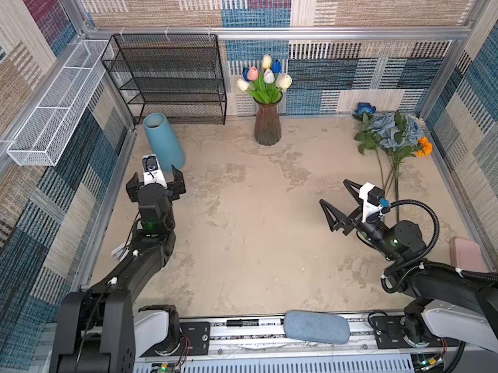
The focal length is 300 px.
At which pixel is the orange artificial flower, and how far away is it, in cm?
(426, 148), 109.8 cm
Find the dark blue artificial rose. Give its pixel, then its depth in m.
(363, 107), 1.210 m
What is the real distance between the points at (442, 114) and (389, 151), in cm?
27.9
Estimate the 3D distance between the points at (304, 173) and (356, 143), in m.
0.242
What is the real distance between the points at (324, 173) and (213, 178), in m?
0.390
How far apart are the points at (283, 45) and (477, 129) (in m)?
0.685
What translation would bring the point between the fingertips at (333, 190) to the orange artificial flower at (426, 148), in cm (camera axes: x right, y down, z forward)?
40.7, -10.7, 31.5
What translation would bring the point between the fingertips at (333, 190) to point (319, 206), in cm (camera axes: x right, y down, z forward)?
0.0, 8.3, 20.5
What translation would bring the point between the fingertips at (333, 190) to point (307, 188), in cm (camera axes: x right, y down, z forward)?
-3.5, 2.5, 23.0
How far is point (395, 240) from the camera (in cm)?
63.3
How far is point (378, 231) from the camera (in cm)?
70.6
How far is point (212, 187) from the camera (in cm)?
103.1
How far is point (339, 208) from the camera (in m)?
0.720
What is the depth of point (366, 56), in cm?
108.9
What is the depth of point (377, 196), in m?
0.656
